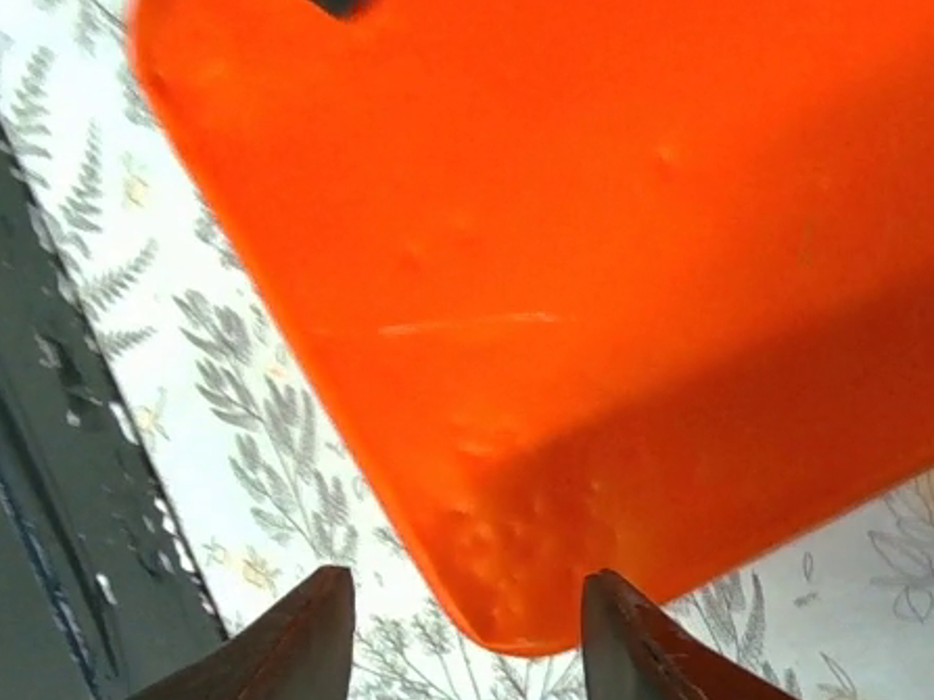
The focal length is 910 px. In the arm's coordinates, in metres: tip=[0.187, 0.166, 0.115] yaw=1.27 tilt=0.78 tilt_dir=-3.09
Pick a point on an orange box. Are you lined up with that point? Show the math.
Orange box: pixel (661, 218)
Where the gripper would land if lowered straight down: (535, 535)
Gap right in the image ≈ 0.024 m
Gap up in the image ≈ 0.065 m
Image right, in the arm's axes = (cos(yaw), sin(yaw)) = (cos(1.27), sin(1.27)) = (0.296, 0.955)
Image up, in the arm's axes = (-sin(yaw), cos(yaw)) = (-0.955, 0.296)
Move = gap right × image right + gap up × image up = 0.024 × (0.296, 0.955) + 0.065 × (-0.955, 0.296) = (-0.055, 0.042) m
New position = tip + move = (0.187, 0.166) + (-0.055, 0.042) = (0.132, 0.208) m
Length of the move = √((-0.055)² + 0.042²) = 0.069 m
Lined up (within 0.02 m)? 0.069 ≥ 0.02, so no
